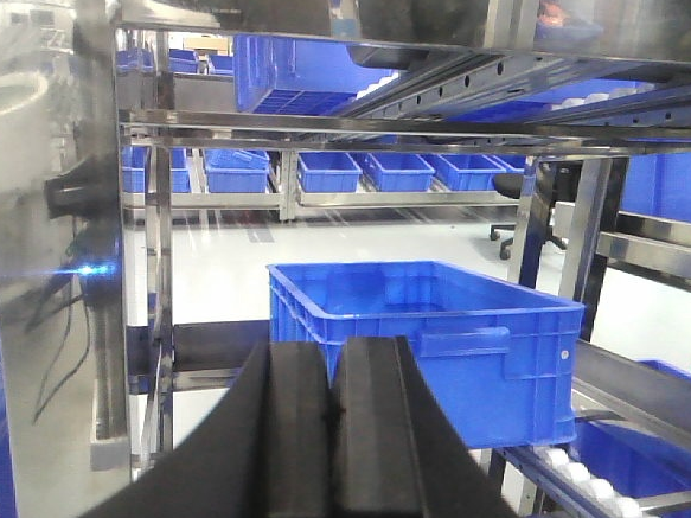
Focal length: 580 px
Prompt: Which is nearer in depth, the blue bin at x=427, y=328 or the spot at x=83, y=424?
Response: That's the spot at x=83, y=424.

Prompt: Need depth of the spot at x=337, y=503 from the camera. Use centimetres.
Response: It's about 7.9 centimetres away.

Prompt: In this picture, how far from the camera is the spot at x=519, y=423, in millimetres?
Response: I'd estimate 682 millimetres.

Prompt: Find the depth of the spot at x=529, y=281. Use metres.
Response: Around 1.062 metres.

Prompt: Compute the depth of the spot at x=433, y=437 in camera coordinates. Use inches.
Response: 3.4 inches.

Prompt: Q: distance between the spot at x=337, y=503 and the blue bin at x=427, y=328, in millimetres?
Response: About 559 millimetres apart.

